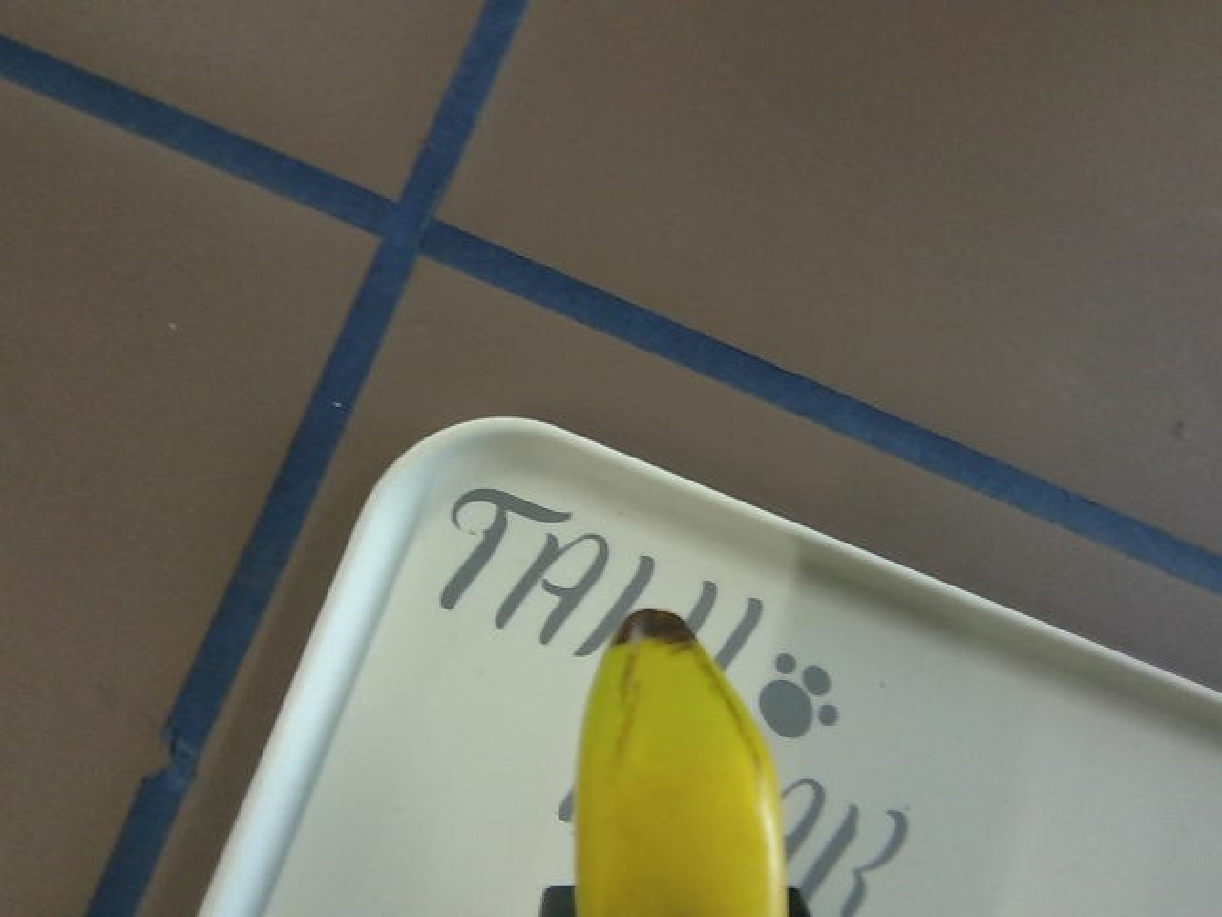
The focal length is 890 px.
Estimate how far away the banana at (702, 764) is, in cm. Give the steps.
Physical span: about 2.9 cm
Endpoints: (579, 764), (772, 764)
Span in pixels = 772 - 579 = 193 px
Depth = focal length * physical span / span in pixels = 890 * 2.9 / 193 = 13.4 cm
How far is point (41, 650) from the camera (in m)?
0.198
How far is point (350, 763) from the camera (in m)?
0.201
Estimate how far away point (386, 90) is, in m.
0.221
